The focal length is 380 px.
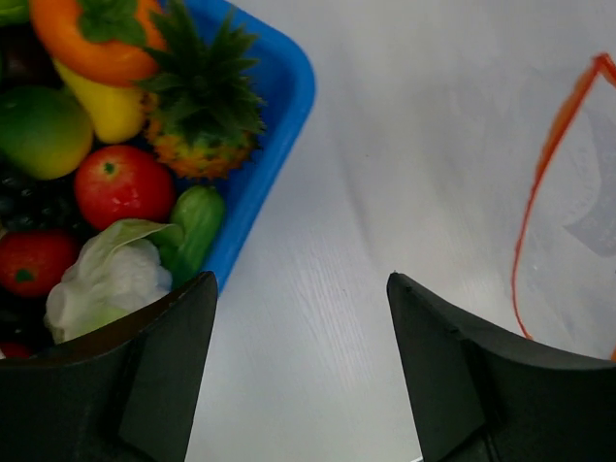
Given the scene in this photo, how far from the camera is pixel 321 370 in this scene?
41.1 cm

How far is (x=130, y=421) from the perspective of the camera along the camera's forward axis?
0.08 m

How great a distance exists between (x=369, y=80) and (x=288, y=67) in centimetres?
16.7

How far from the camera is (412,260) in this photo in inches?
16.91

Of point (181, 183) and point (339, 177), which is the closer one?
point (181, 183)

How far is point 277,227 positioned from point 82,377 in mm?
346

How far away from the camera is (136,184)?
0.31 metres

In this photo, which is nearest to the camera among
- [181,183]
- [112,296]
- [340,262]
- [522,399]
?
[522,399]

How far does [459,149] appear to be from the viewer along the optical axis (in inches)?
17.37

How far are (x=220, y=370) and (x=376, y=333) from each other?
174 mm

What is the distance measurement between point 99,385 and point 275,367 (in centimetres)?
35.8

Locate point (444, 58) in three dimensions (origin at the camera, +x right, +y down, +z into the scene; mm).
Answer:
(160, -202, 440)

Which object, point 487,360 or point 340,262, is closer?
point 487,360

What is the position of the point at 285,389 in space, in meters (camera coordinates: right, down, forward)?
(-0.024, 0.171, 0.405)

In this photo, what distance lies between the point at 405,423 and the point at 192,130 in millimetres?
383

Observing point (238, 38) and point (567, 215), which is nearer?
point (238, 38)

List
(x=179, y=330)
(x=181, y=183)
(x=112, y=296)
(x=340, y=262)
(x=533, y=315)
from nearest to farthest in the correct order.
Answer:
(x=179, y=330), (x=112, y=296), (x=181, y=183), (x=340, y=262), (x=533, y=315)

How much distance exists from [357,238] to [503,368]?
0.35m

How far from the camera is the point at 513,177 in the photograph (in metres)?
0.45

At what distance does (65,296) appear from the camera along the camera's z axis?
0.27 meters

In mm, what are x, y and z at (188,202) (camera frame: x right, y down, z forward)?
(-107, -26, 340)

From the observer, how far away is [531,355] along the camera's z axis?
7.1cm

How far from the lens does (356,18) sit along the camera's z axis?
0.42 m
